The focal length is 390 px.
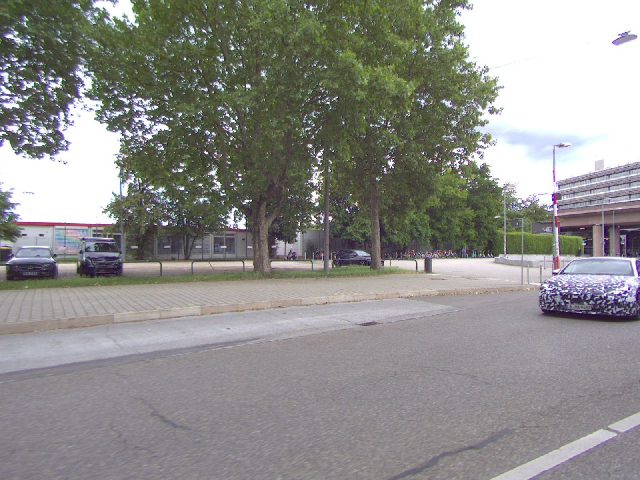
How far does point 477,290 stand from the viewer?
50.5 feet

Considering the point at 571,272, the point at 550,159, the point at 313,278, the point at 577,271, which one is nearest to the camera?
the point at 571,272

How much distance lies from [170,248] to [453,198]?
38.0 m

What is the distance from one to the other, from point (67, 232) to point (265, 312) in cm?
3422

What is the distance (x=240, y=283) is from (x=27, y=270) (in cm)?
1070

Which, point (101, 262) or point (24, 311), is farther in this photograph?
point (101, 262)

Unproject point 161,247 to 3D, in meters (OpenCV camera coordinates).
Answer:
(-16.54, 0.80, 40.26)

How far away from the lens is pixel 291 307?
10.3 m

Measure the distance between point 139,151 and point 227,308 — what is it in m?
12.7

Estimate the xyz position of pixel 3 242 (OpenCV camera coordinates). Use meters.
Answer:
(-28.45, 0.24, 33.84)

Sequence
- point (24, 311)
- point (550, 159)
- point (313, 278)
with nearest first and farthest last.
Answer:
point (24, 311), point (313, 278), point (550, 159)

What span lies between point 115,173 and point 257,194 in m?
23.9

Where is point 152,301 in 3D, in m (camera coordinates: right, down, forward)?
(-4.14, 1.45, 9.51)

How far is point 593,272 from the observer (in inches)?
405

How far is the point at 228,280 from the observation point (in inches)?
611

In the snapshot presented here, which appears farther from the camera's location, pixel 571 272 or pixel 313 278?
pixel 313 278

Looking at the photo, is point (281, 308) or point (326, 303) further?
point (326, 303)

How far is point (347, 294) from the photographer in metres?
12.4

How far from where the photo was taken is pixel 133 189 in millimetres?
36271

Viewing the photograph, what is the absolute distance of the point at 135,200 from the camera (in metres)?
33.7

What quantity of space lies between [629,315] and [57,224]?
132ft

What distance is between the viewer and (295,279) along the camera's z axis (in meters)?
16.7

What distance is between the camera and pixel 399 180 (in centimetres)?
2622
